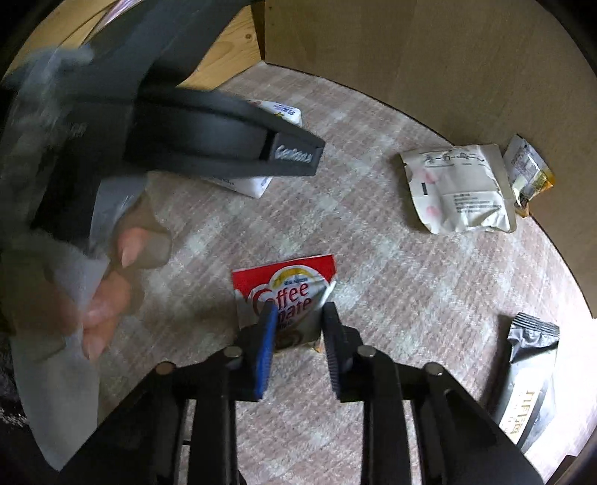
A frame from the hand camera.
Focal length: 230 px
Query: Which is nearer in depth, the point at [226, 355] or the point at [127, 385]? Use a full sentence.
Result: The point at [226, 355] and the point at [127, 385] differ in depth, and the closer of them is the point at [226, 355].
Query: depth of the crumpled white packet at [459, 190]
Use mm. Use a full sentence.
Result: The distance between the camera and the crumpled white packet at [459, 190] comes out to 137 mm.
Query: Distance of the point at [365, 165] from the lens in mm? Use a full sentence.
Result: The point at [365, 165] has a depth from the camera of 167 mm.
